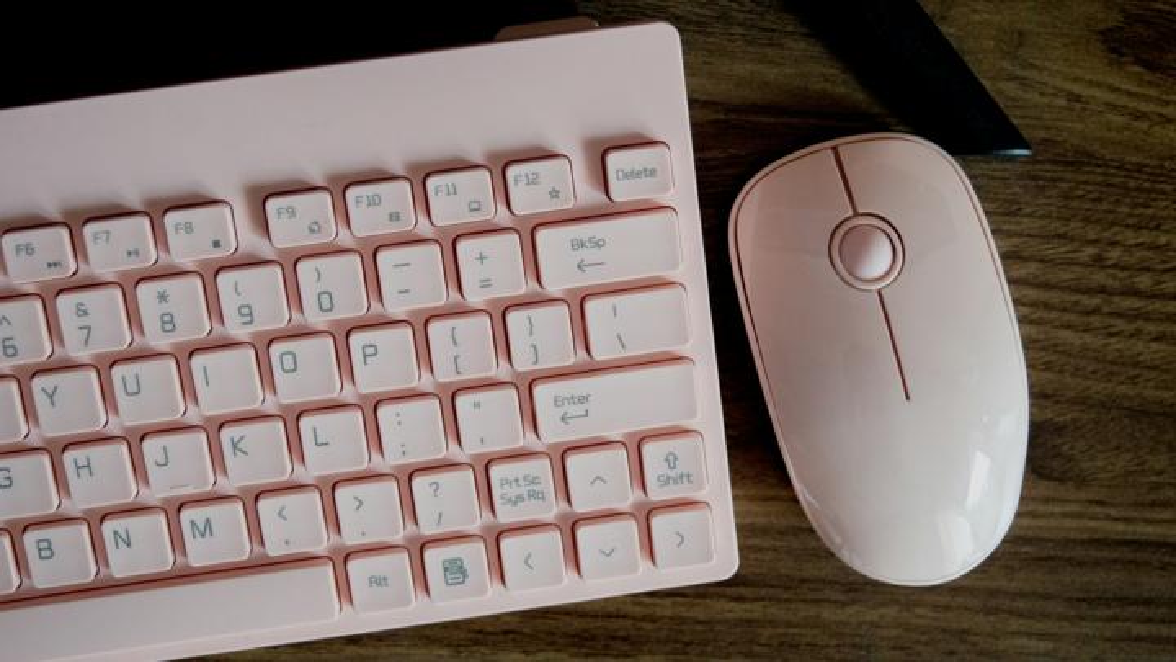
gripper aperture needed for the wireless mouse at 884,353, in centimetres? About 6.3 centimetres.
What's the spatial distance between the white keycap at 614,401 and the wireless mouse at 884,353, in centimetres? About 6.6 centimetres.
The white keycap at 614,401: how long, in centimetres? About 3.7 centimetres.
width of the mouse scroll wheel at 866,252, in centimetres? About 1.7 centimetres.
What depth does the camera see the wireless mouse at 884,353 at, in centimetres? About 41.5 centimetres.
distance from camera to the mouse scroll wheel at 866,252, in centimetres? About 41.2 centimetres.
